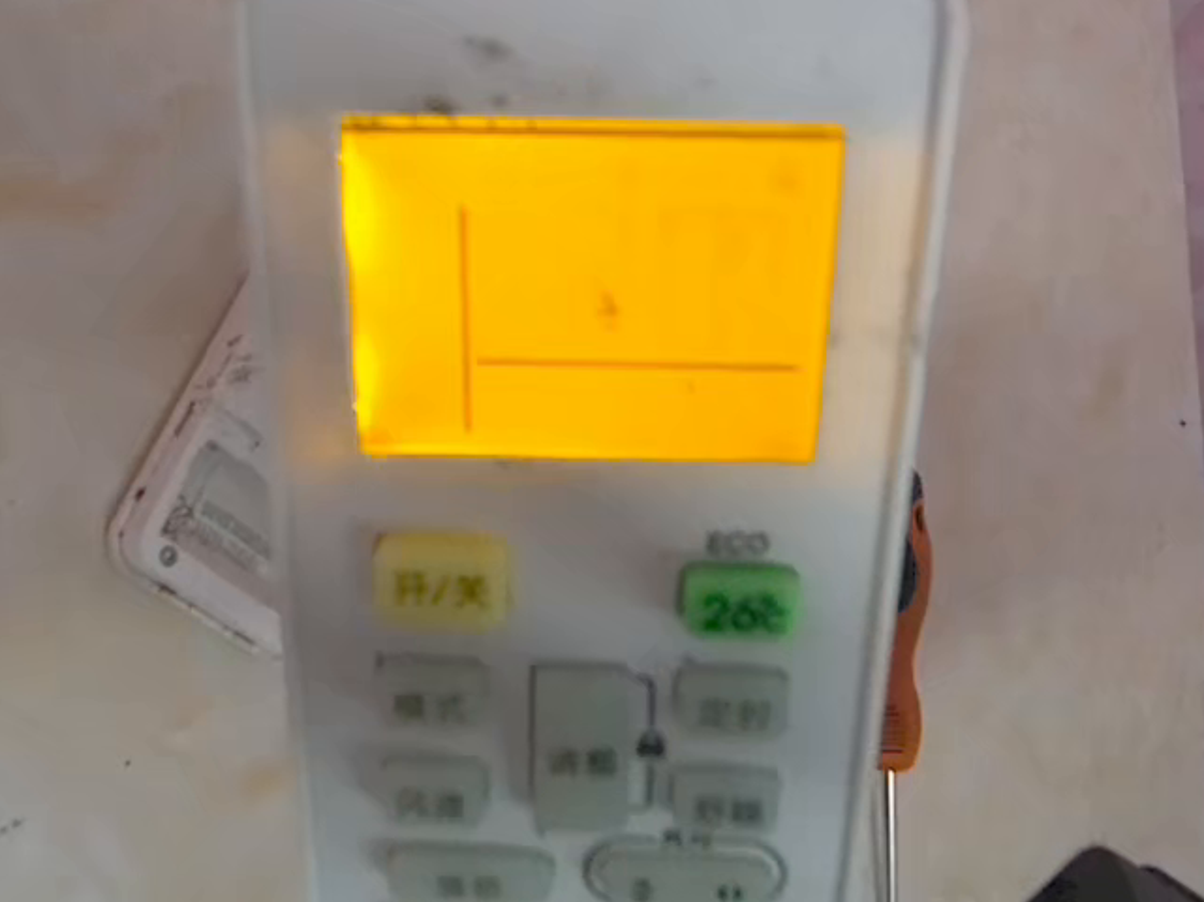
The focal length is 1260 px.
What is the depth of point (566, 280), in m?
0.097
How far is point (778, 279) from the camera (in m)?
0.097
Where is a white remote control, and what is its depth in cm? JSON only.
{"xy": [590, 119], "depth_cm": 9.2}
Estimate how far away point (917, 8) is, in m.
0.090
